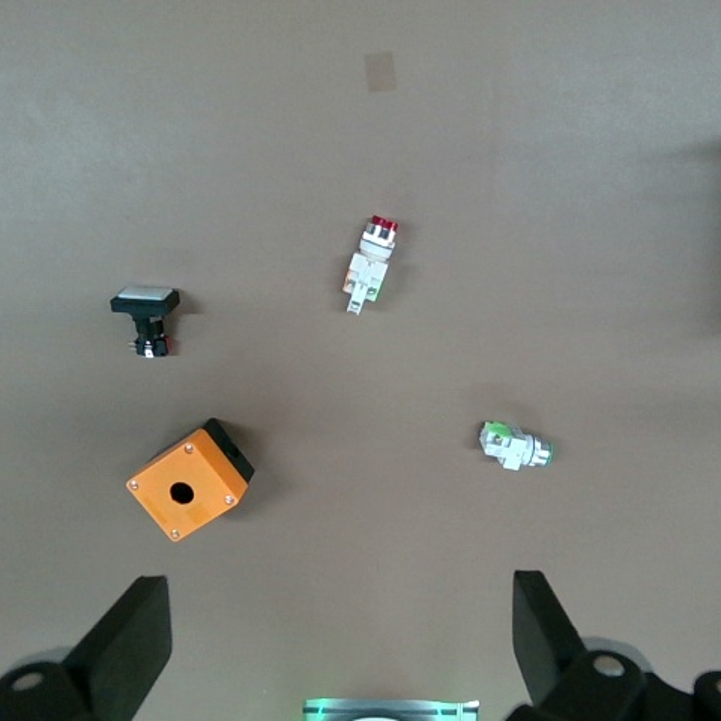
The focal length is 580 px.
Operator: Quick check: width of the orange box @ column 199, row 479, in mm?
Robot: About 97 millimetres, judging by the image.
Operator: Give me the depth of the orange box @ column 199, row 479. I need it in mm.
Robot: 514 millimetres or so.
